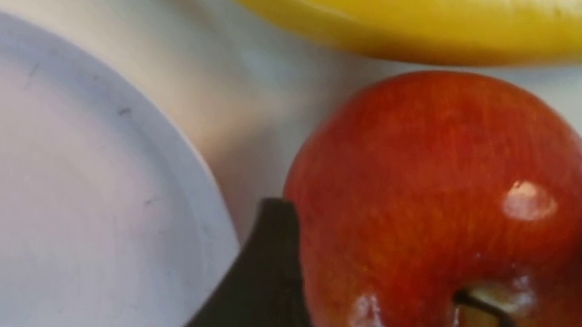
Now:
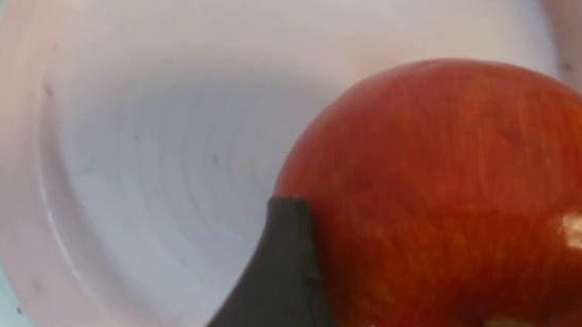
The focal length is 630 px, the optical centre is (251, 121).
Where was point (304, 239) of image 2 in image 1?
on the gripper
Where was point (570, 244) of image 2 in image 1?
moved
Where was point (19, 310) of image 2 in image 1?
out of view
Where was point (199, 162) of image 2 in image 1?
out of view
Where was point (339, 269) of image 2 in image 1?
moved
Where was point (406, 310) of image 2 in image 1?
moved
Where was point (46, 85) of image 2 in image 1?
out of view
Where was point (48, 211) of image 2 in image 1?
out of view
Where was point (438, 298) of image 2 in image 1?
moved
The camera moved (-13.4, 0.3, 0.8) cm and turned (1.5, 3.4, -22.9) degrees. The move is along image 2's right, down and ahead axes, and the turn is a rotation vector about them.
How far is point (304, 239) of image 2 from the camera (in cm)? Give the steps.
Same point in image 1: it moves with the camera, so can't triangulate
Estimated depth ≈ 9.4 cm
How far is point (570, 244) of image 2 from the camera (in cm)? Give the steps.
Same point in image 1: it moved, so can't triangulate
Estimated depth ≈ 9.2 cm
